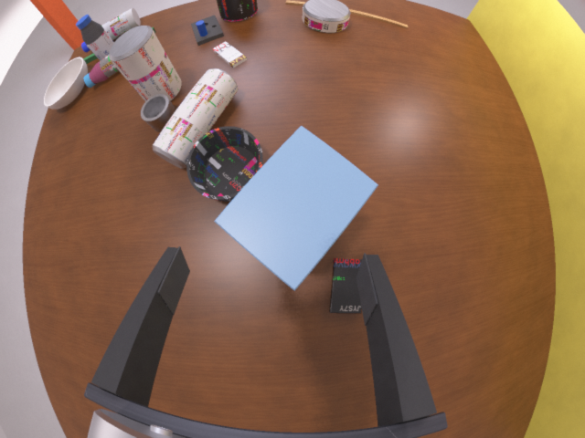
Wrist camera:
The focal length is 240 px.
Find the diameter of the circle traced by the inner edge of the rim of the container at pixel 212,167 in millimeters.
82
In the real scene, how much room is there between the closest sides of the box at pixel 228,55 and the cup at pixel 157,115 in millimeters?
110
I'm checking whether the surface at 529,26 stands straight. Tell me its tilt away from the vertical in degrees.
0
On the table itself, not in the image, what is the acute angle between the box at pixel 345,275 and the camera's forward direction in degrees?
0
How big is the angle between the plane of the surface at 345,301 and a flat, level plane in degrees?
0
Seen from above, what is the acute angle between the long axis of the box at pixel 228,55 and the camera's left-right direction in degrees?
49
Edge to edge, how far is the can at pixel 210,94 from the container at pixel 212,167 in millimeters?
6
